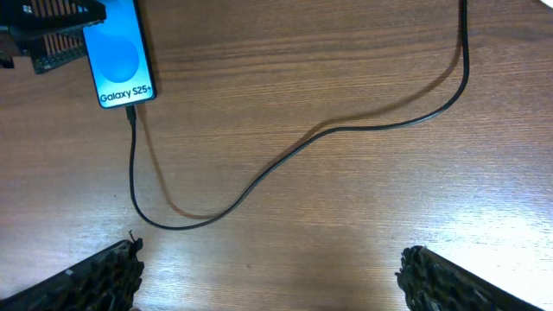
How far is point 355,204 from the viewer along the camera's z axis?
12.17 inches

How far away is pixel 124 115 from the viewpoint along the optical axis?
36.7 cm

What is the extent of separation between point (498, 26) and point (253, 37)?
0.24 m

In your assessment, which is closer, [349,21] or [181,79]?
[349,21]

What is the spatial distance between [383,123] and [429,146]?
51 millimetres

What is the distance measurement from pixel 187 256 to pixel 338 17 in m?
0.34

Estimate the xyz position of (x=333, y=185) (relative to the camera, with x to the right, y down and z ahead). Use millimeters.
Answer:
(67, 34, 312)

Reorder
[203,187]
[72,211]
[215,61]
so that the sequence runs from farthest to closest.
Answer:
[72,211], [203,187], [215,61]

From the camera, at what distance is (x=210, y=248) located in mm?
359

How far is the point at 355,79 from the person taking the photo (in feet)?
0.96

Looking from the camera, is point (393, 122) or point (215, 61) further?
point (215, 61)

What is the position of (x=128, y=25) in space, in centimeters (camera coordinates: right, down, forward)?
(-17.8, -15.9, 34.1)

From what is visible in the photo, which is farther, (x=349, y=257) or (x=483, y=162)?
(x=349, y=257)

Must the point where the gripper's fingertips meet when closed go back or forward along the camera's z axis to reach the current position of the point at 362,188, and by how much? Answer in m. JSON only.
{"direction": "forward", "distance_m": 0.210}

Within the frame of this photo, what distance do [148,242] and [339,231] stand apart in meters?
0.26

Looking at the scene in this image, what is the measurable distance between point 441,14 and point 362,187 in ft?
0.61

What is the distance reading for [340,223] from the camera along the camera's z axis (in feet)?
1.03

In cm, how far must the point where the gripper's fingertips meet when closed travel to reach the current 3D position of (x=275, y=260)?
26.2

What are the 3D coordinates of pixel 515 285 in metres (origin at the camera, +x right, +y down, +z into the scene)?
(0.243, 0.131, 0.281)

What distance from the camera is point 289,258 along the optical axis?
0.34 m

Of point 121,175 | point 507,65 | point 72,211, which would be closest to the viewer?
point 507,65

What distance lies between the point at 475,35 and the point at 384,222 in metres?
0.20

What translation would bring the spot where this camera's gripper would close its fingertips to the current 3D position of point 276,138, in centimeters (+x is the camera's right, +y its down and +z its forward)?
(0.2, -5.4, 22.7)

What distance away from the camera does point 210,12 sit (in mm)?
323

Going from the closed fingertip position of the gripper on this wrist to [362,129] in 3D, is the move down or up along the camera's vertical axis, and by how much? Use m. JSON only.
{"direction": "up", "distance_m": 0.062}

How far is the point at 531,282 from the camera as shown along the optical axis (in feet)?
0.91

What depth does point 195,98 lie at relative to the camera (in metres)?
0.34
